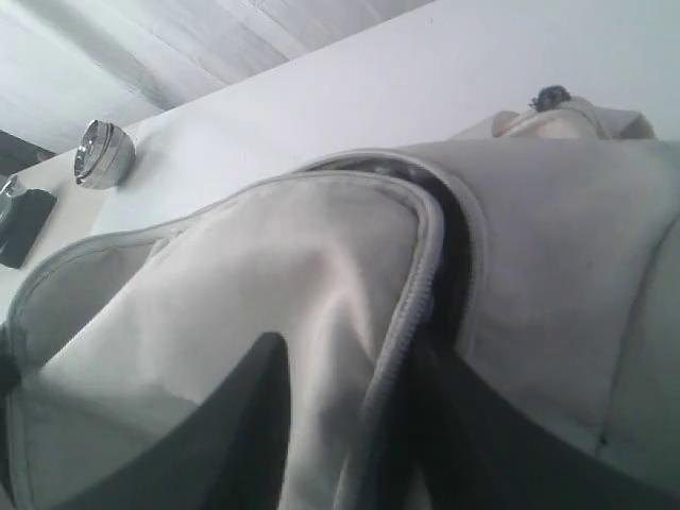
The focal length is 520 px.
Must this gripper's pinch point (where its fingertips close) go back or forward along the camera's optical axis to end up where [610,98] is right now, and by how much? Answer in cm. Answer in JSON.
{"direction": "forward", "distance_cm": 24.8}

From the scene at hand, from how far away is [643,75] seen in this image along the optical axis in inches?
14.07

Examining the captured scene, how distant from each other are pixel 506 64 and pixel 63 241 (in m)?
1.086

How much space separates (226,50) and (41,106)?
0.827 m

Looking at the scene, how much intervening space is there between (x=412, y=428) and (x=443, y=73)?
442mm

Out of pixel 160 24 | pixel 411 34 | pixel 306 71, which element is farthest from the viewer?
pixel 160 24

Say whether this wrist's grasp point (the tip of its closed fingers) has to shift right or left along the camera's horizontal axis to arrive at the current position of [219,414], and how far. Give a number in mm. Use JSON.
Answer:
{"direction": "left", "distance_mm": 21}

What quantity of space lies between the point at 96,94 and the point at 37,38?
0.194m

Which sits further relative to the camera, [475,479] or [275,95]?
[275,95]

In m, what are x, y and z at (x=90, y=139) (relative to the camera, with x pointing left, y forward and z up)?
(0.480, 1.021, 0.181)

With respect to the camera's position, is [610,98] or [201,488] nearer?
[201,488]

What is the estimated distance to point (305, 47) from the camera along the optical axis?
2.819 feet

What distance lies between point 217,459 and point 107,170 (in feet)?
3.441

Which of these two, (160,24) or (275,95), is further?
(160,24)

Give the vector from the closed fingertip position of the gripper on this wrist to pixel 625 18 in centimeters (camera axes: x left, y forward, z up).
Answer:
(-20.8, 26.6, 19.1)

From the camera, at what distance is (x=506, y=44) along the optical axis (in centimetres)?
46.1

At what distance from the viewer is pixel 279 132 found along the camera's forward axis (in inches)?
27.09

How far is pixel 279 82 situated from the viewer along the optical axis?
74.9 cm

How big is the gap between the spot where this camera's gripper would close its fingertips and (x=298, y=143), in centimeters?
54.4

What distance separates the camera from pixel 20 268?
4.483 ft

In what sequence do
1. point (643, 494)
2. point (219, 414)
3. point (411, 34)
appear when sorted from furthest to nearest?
1. point (411, 34)
2. point (219, 414)
3. point (643, 494)

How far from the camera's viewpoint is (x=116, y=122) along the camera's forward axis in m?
1.417

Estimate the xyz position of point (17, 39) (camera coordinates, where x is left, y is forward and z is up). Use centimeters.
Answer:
(69.4, 114.0, 41.8)

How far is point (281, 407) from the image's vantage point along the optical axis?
11.0 centimetres

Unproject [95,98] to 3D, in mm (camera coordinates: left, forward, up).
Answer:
(608, 1316, 336)

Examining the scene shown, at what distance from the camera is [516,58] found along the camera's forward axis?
445mm

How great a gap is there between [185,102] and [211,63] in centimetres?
22.6
